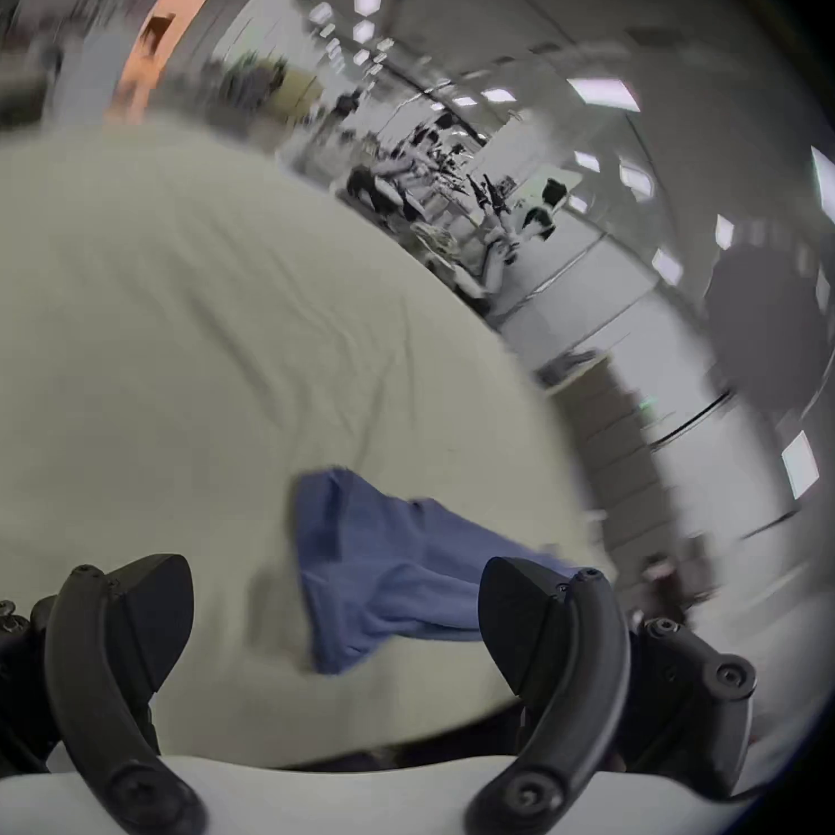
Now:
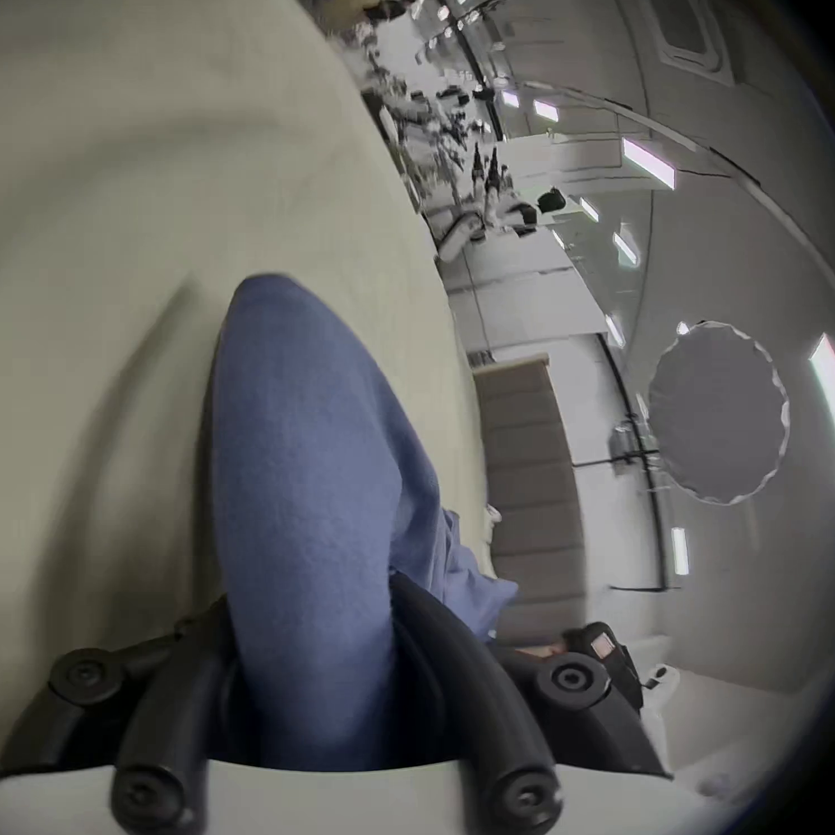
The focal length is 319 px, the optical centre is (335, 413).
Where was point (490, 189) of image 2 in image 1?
[500, 212]
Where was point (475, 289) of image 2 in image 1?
[530, 299]
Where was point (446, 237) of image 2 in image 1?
[484, 268]
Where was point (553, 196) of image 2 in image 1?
[552, 188]
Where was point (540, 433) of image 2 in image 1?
[621, 429]
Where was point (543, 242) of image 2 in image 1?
[567, 226]
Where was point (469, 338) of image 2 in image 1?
[539, 350]
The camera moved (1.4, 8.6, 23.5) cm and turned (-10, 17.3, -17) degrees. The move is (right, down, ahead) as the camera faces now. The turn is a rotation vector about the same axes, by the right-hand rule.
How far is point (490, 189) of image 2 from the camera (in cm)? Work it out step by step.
Match in image 1: (500, 212)
Lens distortion: too large to triangulate
Estimated depth ~ 174.3 cm
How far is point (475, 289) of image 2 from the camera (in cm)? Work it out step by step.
Match in image 1: (530, 299)
Lens distortion: too large to triangulate
Estimated depth ~ 323.6 cm
